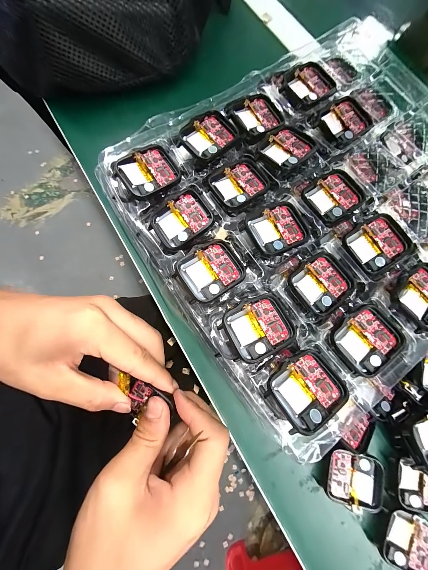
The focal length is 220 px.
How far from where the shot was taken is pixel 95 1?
0.643 feet

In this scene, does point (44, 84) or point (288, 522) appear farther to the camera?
point (44, 84)

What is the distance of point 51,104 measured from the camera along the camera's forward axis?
0.25 meters

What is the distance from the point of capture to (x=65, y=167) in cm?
98.9

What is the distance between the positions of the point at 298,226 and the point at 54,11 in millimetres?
282

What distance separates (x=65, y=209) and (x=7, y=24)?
0.90 meters

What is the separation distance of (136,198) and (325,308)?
0.525 feet

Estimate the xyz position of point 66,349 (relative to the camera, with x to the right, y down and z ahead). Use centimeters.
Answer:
(-9.4, 4.1, 14.1)

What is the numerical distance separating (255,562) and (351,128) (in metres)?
1.13

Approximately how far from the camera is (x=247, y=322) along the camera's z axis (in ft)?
0.50

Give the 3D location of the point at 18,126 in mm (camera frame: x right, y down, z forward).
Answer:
(-976, -791, 1103)

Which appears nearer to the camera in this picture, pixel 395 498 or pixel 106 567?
pixel 106 567

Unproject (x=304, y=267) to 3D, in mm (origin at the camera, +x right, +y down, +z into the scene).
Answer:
(66, -13, 162)

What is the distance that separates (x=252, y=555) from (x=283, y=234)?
1.10 m

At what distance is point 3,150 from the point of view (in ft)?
3.29

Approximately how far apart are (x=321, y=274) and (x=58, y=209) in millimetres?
1156

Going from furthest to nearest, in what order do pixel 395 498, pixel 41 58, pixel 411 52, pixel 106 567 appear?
pixel 411 52
pixel 41 58
pixel 395 498
pixel 106 567

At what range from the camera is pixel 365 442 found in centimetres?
17.6

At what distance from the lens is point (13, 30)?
0.21 meters

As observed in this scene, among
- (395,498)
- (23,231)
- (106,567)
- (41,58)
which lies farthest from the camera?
(23,231)

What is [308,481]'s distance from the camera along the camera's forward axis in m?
0.18

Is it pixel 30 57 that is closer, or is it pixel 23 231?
pixel 30 57

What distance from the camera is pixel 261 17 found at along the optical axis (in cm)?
29.4
